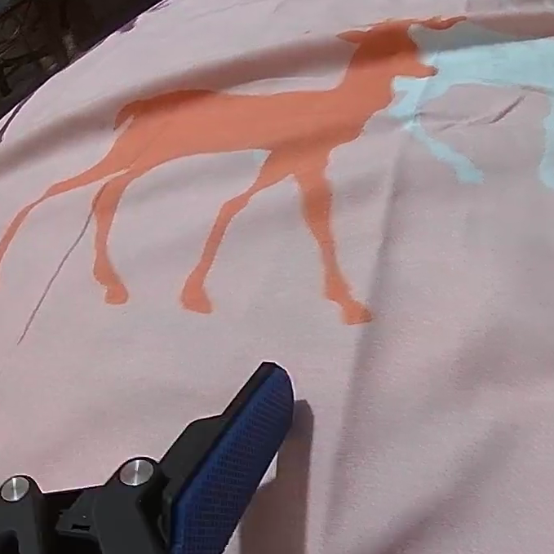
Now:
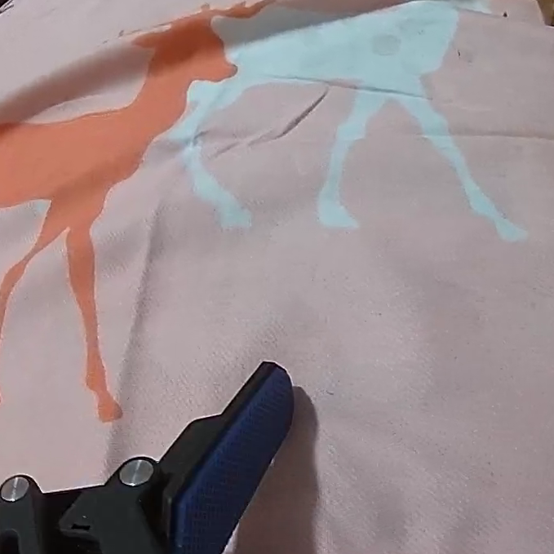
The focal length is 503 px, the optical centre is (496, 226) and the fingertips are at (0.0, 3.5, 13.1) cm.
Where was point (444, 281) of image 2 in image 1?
out of view
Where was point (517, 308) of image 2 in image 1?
out of view
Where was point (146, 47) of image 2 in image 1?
[350, 42]
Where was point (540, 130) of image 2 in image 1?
out of view
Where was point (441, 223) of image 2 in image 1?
out of view
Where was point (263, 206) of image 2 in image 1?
[493, 169]
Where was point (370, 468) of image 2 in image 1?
out of view
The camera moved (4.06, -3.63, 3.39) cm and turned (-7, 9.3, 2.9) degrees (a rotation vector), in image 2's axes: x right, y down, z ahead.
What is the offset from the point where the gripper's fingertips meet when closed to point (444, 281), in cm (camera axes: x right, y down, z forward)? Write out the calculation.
In image 1: out of view, so can't triangulate
Depth by eye: about 14.0 cm
Right of the camera = (x - centre x) * depth / focal length = (444 - 496) * 14.0 / 503 = -1.4 cm
Down from the camera = (y - centre y) * depth / focal length = (281 - 226) * 14.0 / 503 = 1.5 cm
From the fingertips = (right, down, depth) - fingertips = (-1.4, 1.5, 14.0) - (0.0, 3.5, 13.1) = (-1.4, -2.0, 0.9) cm
Between the fingers? maybe
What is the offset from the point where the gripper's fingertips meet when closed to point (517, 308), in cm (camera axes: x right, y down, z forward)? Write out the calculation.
In image 1: out of view, so can't triangulate
Depth by eye: about 13.9 cm
Right of the camera = (x - centre x) * depth / focal length = (517 - 496) * 13.9 / 503 = 0.6 cm
Down from the camera = (y - centre y) * depth / focal length = (308 - 226) * 13.9 / 503 = 2.3 cm
From the fingertips = (right, down, depth) - fingertips = (0.6, 2.3, 13.9) - (0.0, 3.5, 13.1) = (0.6, -1.2, 0.8) cm
Between the fingers? maybe
